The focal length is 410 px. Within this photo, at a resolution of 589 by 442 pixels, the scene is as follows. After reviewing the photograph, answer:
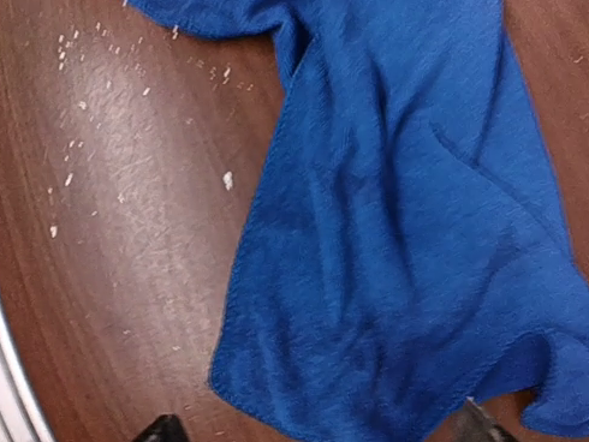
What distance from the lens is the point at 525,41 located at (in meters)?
0.20

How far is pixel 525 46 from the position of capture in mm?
198

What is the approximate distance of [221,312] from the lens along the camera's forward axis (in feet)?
0.67

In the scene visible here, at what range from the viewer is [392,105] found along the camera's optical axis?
18.7 cm

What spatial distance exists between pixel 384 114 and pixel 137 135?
0.446 ft

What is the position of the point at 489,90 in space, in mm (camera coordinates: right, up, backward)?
(98, 66, -183)

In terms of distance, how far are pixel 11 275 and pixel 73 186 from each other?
3.05 inches

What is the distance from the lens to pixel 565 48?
0.20 metres

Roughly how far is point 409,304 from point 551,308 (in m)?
0.07

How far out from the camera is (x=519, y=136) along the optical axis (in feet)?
0.62

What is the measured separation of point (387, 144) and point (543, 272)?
10.0 cm

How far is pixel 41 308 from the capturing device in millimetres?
218

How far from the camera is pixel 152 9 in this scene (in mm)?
224

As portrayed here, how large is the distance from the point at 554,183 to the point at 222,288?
7.20 inches

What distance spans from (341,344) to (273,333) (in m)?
0.03

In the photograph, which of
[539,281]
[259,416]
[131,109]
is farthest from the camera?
[131,109]

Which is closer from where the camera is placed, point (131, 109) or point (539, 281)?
point (539, 281)

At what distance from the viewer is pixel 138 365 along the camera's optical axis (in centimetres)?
20.8

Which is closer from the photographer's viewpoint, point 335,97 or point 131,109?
point 335,97

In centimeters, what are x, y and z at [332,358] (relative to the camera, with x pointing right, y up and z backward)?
(1.8, -6.8, -19.4)

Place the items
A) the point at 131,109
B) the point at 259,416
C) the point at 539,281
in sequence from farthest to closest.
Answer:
the point at 131,109 → the point at 259,416 → the point at 539,281

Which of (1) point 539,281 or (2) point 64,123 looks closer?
(1) point 539,281

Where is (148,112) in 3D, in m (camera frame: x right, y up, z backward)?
(-0.084, 0.062, -0.219)
